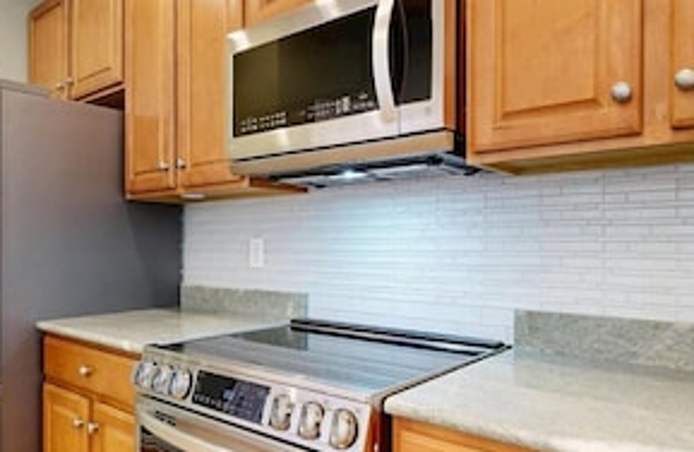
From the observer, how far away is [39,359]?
75.9 inches

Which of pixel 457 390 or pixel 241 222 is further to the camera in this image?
pixel 241 222

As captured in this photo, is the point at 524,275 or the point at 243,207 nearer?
the point at 524,275

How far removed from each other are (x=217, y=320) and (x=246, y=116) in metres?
0.78

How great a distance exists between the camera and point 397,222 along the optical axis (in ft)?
5.89

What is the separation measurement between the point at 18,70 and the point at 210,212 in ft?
4.26

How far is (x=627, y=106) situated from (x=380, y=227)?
0.86 meters

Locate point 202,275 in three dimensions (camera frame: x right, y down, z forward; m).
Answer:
(-0.62, 0.23, 2.36)

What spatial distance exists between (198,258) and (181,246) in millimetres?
125

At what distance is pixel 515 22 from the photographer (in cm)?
127

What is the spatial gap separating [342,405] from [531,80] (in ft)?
2.54

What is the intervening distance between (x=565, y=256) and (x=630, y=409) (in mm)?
579

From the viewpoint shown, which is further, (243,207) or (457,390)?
(243,207)

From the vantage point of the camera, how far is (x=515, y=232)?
1568mm

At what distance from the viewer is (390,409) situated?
98cm

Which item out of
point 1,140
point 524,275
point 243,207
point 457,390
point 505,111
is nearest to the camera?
point 457,390

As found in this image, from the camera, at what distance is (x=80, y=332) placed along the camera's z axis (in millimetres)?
1741

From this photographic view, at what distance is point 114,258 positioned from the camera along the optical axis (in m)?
2.18

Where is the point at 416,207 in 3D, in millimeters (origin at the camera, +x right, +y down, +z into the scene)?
(210, -37, 1761)

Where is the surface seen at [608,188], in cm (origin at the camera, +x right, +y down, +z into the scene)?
(64, -8, 144)

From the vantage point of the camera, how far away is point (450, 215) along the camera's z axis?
5.55 feet

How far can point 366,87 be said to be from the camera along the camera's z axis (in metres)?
1.41

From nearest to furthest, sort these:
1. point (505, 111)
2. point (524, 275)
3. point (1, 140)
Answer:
point (505, 111) < point (524, 275) < point (1, 140)
